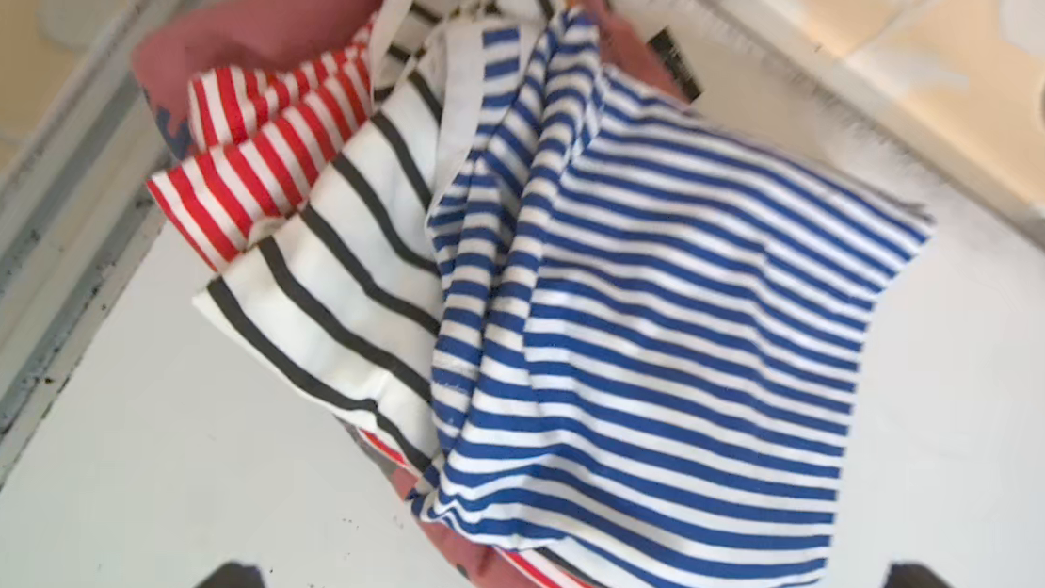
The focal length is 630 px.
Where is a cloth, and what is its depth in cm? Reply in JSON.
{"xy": [667, 269], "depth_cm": 24.6}
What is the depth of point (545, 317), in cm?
22.5
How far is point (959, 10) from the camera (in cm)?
33.0
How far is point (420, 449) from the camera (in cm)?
22.1
